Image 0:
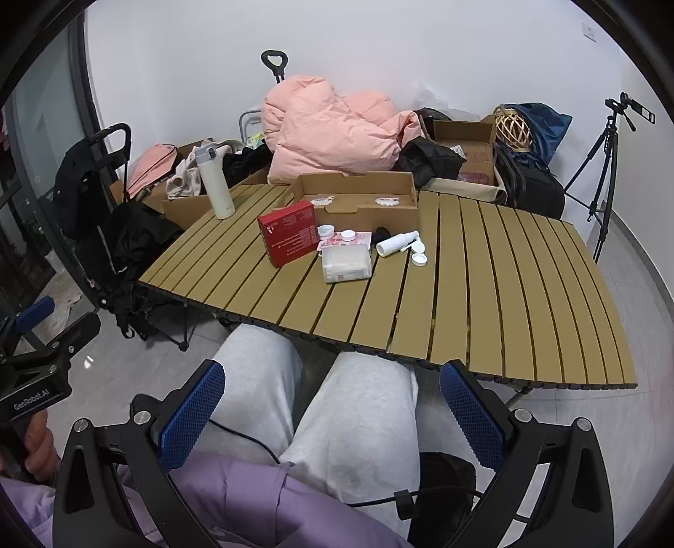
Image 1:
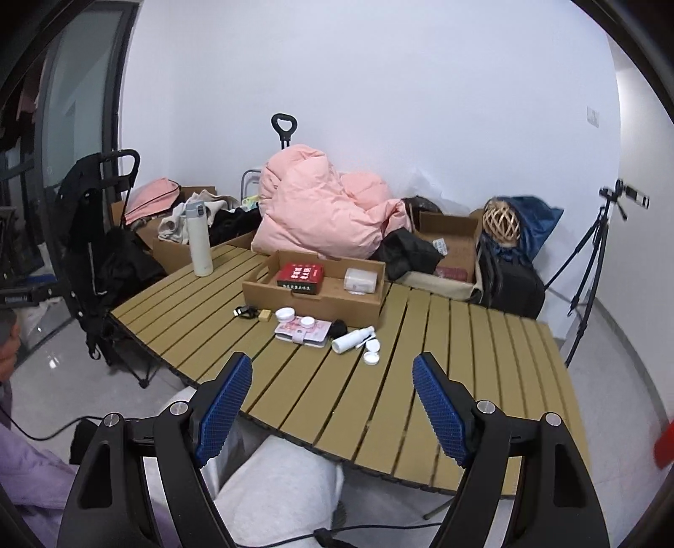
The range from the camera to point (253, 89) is 1088 millimeters.
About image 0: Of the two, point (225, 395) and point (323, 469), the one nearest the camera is point (323, 469).
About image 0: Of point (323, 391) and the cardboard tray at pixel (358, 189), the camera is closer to point (323, 391).
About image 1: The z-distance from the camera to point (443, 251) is 818 millimeters.
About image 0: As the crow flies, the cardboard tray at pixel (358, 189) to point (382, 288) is 369 millimeters.
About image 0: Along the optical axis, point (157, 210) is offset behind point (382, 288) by 658 millimeters.
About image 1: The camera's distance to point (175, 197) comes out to 1321 millimeters.
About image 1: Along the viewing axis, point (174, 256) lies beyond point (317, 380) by 527 millimeters.
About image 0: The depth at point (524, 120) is 657 millimeters.
